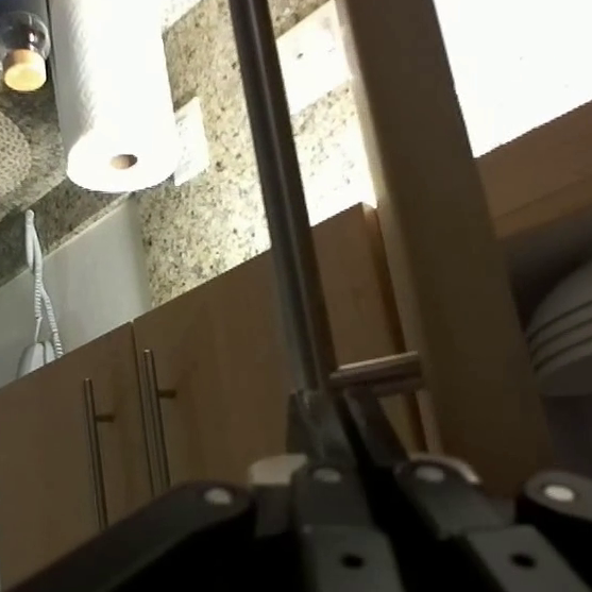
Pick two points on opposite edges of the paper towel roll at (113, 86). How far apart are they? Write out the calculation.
Physical size ~ 14.9 cm
Endpoints: (55, 95), (168, 79)
Apparent size = sqrt((168 - 55)**2 + (95 - 79)**2) = 114 px
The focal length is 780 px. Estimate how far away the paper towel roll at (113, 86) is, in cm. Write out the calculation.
Depth = focal length * physical size / apparent size = 780 * 14.9 / 114 = 101.9 cm
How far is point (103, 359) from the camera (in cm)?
77.9
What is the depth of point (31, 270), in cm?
140.2
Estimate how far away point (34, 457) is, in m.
0.849
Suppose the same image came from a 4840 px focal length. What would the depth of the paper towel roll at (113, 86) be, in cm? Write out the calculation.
Depth = focal length * physical size / apparent size = 4840 * 14.9 / 114 = 632.6 cm
